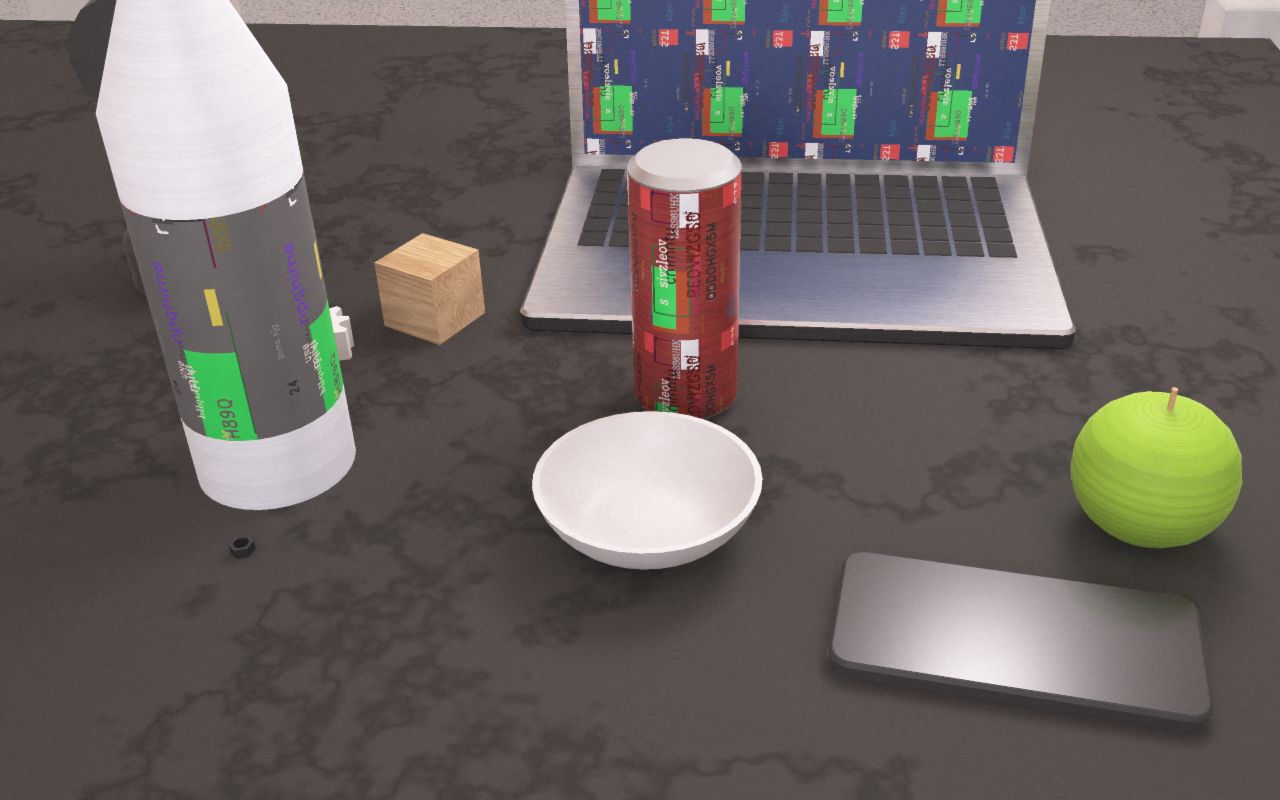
From where the picture was taken, the cube at column 430, row 288 is about 27 inches away.
From where the picture was taken, point column 1144, row 2 is about 122 inches away.
Measured from the camera, the bowl at column 647, row 488 is 24 inches away.
From where the picture was taken, the nut at column 242, row 543 is about 23 inches away.
The range from the camera to point column 733, row 93 is 33 inches.
Along the camera's viewing axis, the laptop at column 830, row 165 is 34 inches out.
The camera is separated from point column 923, row 300 by 28 inches.
The camera is separated from point column 903, row 291 by 29 inches.
